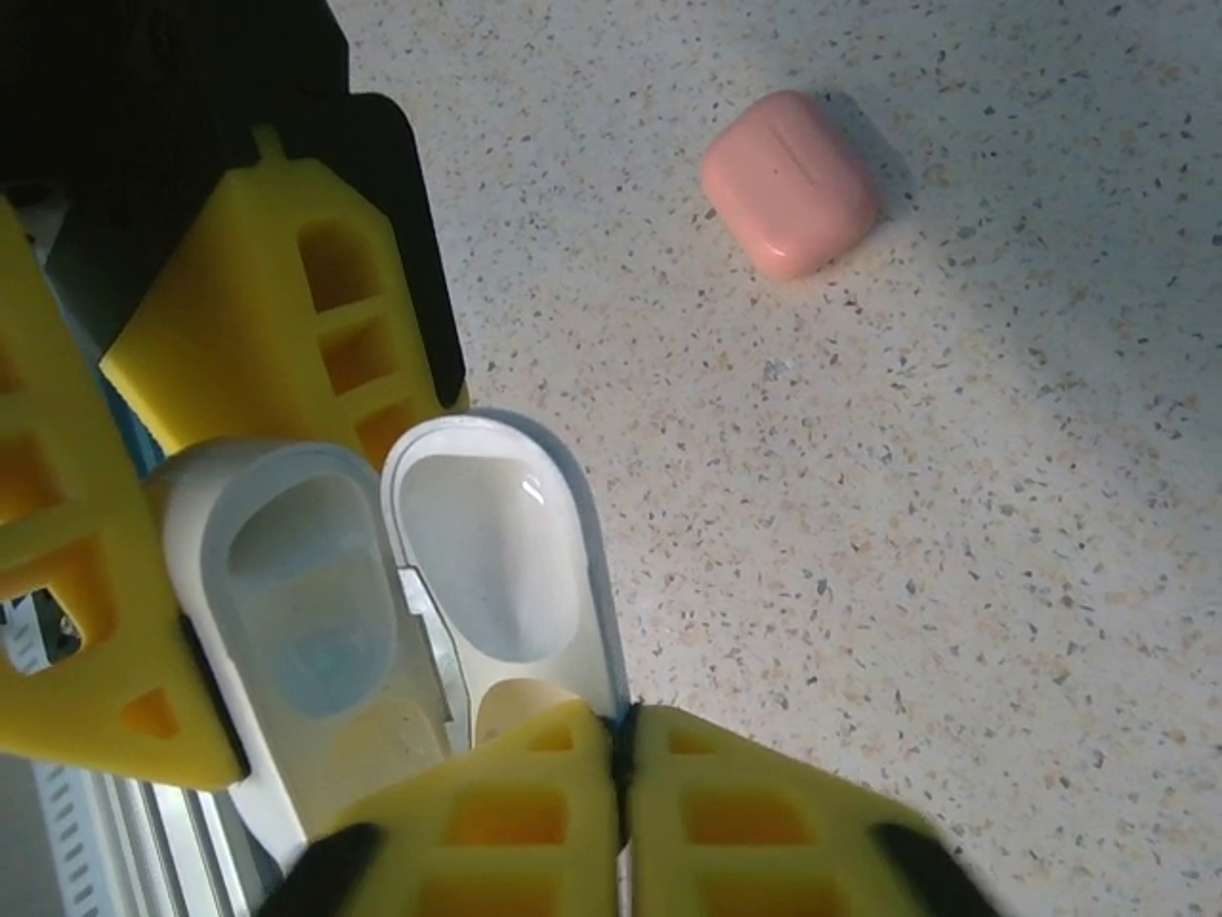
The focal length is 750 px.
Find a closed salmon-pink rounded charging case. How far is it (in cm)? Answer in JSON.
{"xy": [789, 180], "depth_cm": 23.5}
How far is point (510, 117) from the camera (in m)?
0.316
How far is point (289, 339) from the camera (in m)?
0.082
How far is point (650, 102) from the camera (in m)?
0.286
